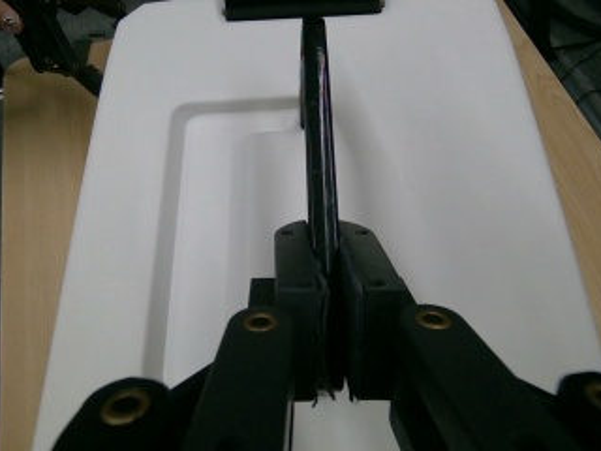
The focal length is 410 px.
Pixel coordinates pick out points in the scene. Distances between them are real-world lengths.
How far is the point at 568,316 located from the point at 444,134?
0.260ft

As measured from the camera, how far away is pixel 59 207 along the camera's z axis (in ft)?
1.30

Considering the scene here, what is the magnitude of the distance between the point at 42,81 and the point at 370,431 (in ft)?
1.74

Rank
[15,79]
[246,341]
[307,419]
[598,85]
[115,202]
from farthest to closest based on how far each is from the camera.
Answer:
[598,85], [15,79], [115,202], [307,419], [246,341]

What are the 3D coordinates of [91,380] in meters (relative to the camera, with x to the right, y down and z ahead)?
(-0.059, 0.043, 0.111)

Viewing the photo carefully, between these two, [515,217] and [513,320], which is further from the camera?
[515,217]

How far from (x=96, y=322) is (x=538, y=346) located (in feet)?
0.41

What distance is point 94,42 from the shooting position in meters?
0.49

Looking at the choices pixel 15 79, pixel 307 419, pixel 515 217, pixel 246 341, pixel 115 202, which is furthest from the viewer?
pixel 15 79

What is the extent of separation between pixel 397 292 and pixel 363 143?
0.325ft

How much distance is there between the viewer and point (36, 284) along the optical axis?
364mm

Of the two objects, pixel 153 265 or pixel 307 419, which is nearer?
pixel 307 419

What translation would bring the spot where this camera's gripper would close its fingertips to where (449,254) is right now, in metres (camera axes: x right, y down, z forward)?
(0.041, 0.003, 0.015)

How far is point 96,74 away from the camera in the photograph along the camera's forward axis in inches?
14.54

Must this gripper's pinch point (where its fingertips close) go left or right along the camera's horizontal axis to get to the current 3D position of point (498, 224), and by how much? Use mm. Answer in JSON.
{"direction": "right", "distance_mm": 58}

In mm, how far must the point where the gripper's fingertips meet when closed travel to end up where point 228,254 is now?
44

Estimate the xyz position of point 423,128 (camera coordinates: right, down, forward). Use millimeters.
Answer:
(48, -38, 163)

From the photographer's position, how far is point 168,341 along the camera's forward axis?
0.13m

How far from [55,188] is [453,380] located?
0.44m

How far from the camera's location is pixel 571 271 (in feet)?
0.39

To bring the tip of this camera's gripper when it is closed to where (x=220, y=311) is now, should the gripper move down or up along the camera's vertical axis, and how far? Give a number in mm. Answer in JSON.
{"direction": "down", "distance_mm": 21}

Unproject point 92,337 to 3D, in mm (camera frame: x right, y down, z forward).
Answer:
(-62, 33, 119)

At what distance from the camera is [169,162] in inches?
6.45

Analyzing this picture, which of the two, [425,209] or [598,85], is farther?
[598,85]

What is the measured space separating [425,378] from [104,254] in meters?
0.12

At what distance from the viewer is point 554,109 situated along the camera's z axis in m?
0.44

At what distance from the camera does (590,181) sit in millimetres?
406
